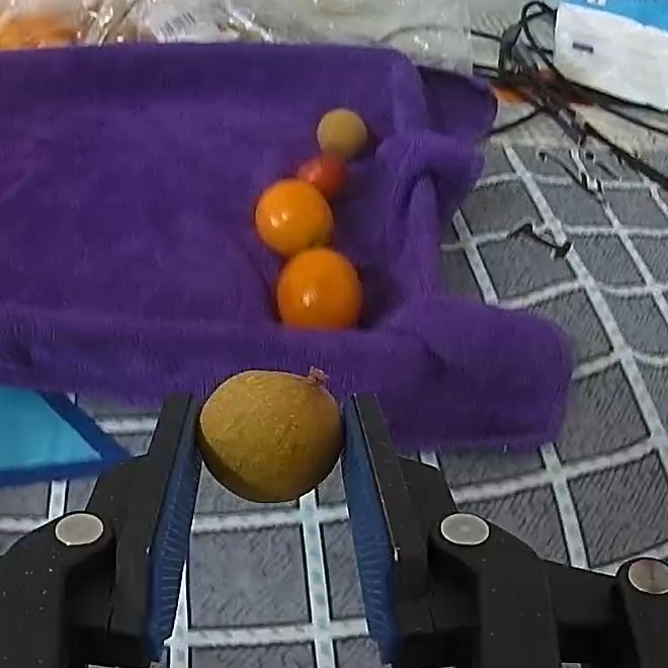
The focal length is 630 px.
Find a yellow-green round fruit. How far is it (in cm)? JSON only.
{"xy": [267, 429], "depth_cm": 10.1}
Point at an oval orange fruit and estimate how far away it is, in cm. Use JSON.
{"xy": [296, 215], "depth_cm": 25.1}
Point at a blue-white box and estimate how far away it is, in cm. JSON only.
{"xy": [615, 36], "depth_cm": 34.6}
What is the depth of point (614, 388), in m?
0.20
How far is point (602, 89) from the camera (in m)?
0.37
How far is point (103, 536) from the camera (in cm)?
7.3
